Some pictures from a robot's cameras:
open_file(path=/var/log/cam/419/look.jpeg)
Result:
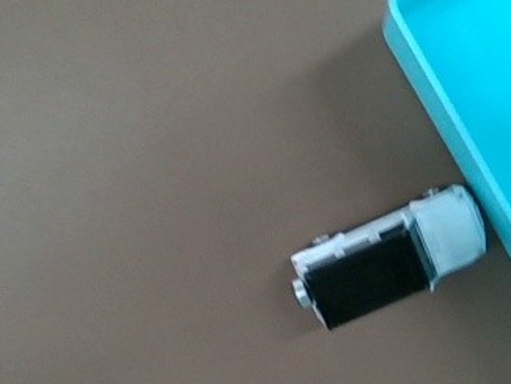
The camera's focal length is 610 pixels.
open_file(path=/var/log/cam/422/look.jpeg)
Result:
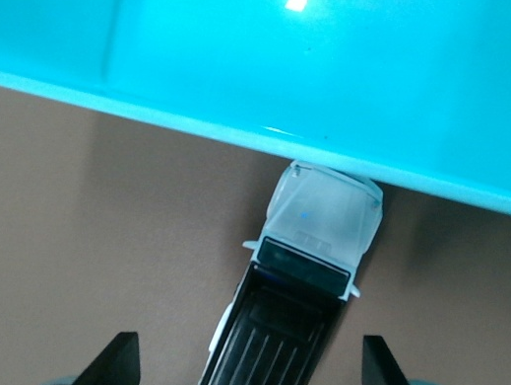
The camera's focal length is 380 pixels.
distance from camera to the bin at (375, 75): 190 mm
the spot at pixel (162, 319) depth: 218 mm
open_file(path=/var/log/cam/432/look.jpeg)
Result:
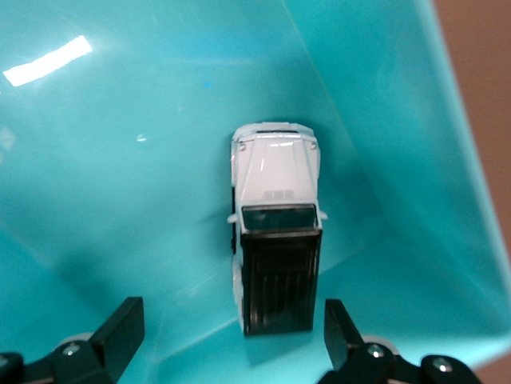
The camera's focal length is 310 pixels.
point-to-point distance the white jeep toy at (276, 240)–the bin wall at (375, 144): 81 mm
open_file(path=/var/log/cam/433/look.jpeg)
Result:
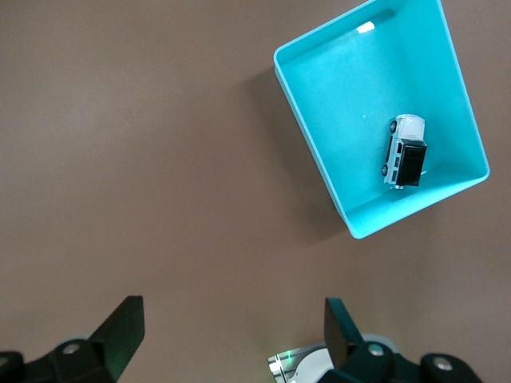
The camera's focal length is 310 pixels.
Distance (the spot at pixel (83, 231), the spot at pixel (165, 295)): 201 mm
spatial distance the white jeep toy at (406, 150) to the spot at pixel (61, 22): 608 mm
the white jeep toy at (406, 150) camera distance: 525 mm
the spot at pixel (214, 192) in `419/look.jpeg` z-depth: 419 mm
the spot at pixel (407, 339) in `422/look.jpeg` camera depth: 195 mm
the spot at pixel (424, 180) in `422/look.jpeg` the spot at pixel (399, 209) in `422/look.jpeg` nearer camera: the spot at pixel (424, 180) in `422/look.jpeg`
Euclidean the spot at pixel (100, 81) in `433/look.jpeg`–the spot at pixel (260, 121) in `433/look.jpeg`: 280 mm
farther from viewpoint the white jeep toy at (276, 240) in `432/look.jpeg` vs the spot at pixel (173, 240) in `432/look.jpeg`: the spot at pixel (173, 240) in `432/look.jpeg`
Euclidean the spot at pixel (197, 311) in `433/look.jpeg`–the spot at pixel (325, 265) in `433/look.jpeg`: 280 mm
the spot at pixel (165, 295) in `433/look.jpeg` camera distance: 622 mm
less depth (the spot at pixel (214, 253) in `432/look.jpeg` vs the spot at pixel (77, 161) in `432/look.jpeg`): the spot at pixel (77, 161) in `432/look.jpeg`
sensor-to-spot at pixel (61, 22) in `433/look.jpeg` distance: 495 mm
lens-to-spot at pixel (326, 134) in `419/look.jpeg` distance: 411 mm
